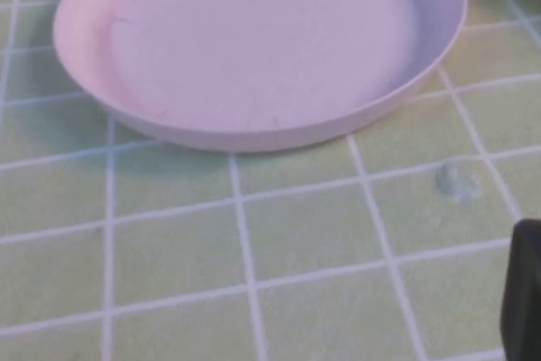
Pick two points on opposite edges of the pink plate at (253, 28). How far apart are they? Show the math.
True size ≈ 18.4 cm
Edges: (53, 41), (464, 11)
Size in pixels = √((464 - 53)² + (41 - 11)²) = 412 px
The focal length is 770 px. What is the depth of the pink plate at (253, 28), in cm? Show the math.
Distance from the camera = focal length × true size / size in pixels = 770 × 18.4 / 412 = 34.4 cm
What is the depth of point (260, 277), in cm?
26.4
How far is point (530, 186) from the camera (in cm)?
28.5
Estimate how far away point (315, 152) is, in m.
0.307
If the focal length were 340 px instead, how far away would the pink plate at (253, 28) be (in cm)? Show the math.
Distance from the camera = focal length × true size / size in pixels = 340 × 18.4 / 412 = 15.2 cm
